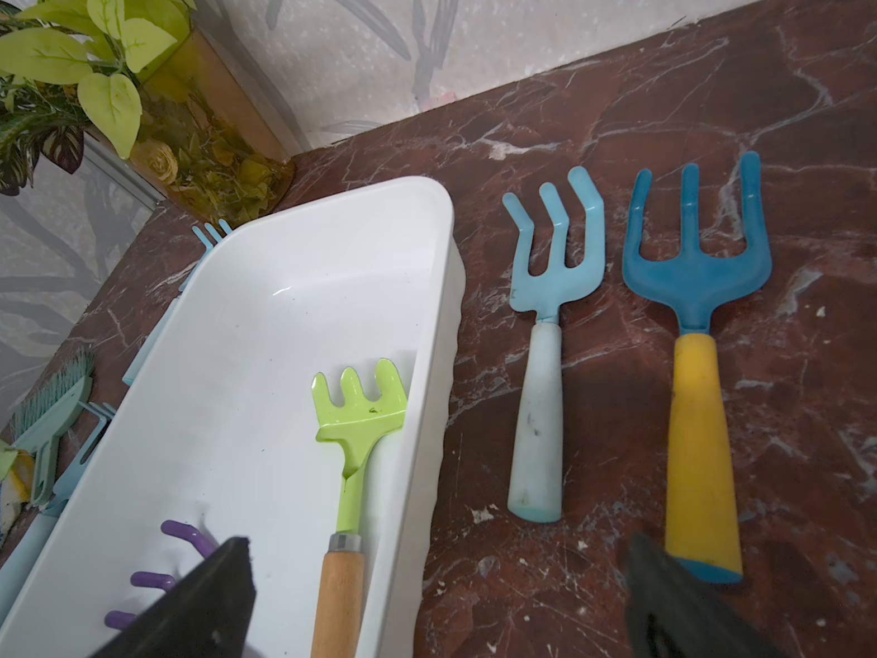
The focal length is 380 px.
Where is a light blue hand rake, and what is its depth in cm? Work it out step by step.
Position in the image: (564, 285)
Endpoints: (553, 185), (559, 518)
Size in pixels = √((559 − 553)² + (518 − 185)²) = 333 px
True size ≈ 20.1 cm
Distance from the camera = focal length × true size ÷ size in pixels = 380 × 20.1 ÷ 333 = 22.9 cm
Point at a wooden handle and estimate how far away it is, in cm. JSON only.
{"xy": [336, 630], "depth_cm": 18.8}
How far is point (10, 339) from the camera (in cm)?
57.5
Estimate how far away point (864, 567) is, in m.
0.143
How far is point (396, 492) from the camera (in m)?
0.156
